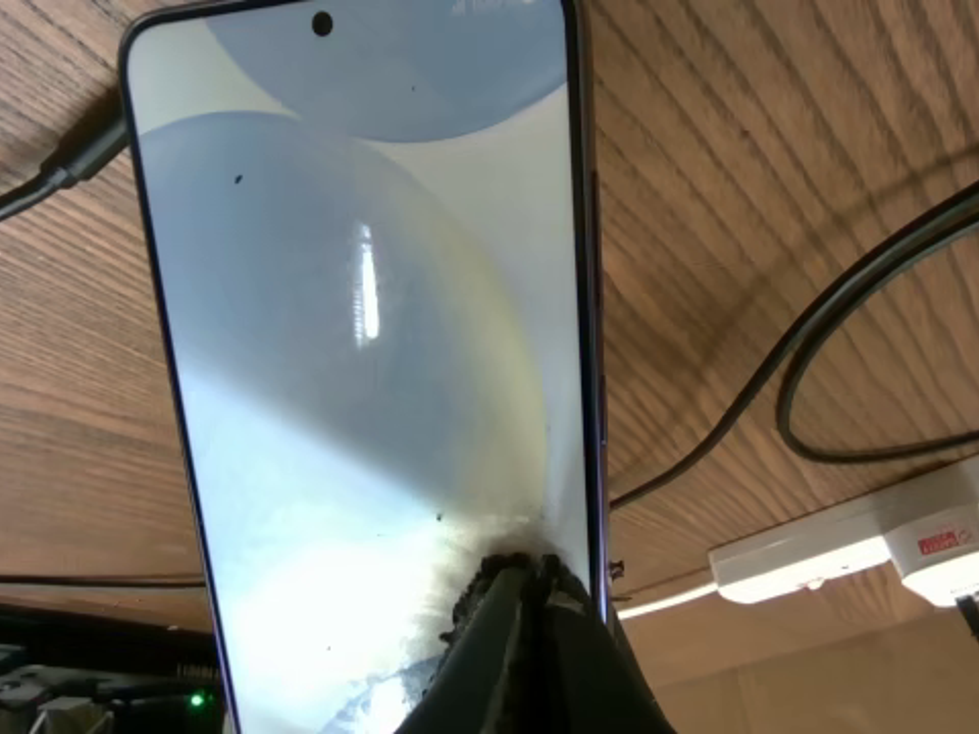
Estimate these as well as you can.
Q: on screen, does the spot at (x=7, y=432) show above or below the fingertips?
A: Above.
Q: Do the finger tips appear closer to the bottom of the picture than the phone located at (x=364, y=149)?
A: Yes.
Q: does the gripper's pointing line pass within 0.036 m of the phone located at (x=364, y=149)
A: No.
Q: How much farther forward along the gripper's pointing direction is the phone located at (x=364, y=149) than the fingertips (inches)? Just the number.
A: 1
